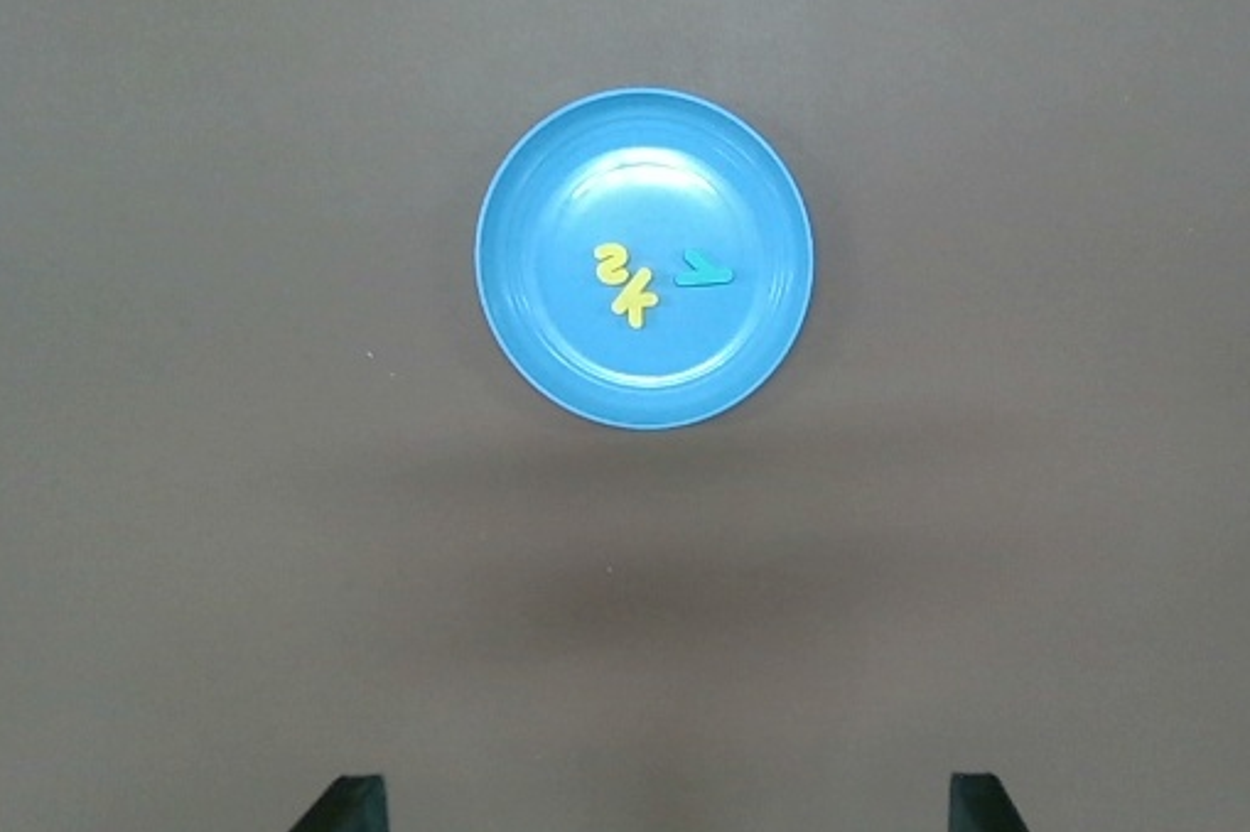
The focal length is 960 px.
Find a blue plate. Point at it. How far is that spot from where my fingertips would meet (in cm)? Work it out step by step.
Where the fingertips would meet: pixel (672, 794), depth ≈ 16.4 cm
Blue plate: pixel (676, 364), depth ≈ 59.0 cm
Ahead = object depth - fingertip depth = 59.0 - 16.4 = 42.6 cm
Right of the fingertips ≈ -2.4 cm
Down from the fingertips ≈ -10.6 cm
Straight-line distance = √(ahead² + right² + down²) = √(42.6² + (-2.4)² + (-10.6)²) = 44.0 cm
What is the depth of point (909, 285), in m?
0.594
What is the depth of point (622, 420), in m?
0.584
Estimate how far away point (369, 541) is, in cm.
61.7
